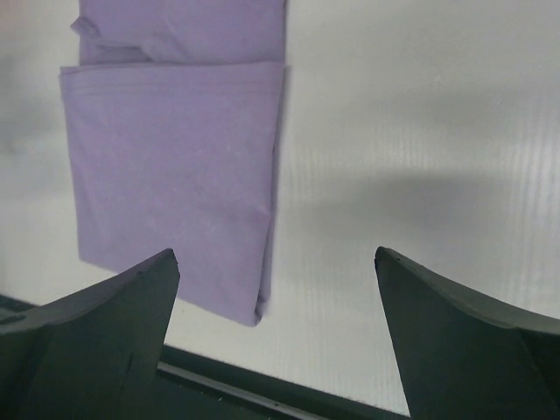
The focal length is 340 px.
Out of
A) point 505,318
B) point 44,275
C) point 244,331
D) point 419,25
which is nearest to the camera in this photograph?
point 505,318

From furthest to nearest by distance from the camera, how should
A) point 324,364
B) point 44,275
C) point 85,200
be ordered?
1. point 44,275
2. point 85,200
3. point 324,364

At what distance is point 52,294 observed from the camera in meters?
0.429

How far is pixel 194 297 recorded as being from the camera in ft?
1.037

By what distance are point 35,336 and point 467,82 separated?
22.0 cm

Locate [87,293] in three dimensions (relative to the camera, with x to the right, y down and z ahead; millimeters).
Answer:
(-53, 22, 94)

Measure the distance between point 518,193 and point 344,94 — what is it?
0.388 feet

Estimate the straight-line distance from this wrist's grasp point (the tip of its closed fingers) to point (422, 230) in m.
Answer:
0.112

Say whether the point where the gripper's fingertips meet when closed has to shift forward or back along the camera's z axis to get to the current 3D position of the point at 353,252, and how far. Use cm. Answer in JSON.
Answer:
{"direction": "forward", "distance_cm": 8.8}

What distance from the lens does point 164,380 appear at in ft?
1.153

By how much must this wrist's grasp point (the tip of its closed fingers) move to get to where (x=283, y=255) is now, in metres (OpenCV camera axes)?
(0.006, 0.015, 0.115)

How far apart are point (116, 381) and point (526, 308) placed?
211 millimetres

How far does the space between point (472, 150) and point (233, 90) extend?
0.172m

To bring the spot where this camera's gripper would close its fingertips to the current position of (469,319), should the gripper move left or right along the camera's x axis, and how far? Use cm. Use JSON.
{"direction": "right", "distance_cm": 4.5}

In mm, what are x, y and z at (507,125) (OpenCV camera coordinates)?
(126, -48, 184)

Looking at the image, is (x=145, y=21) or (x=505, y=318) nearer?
(x=505, y=318)

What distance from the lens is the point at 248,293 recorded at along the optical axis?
285 millimetres

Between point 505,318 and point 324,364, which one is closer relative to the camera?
point 505,318

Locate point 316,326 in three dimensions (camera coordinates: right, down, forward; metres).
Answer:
(0.030, 0.087, 0.261)

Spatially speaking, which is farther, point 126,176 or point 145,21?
point 126,176

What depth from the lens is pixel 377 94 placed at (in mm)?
215

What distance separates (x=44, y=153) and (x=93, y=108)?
109 mm

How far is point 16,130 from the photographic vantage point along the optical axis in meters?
0.420

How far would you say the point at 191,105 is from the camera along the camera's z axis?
0.284 m

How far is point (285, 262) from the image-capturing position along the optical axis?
0.870ft

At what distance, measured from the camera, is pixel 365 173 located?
22.6 centimetres

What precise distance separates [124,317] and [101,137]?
0.979ft
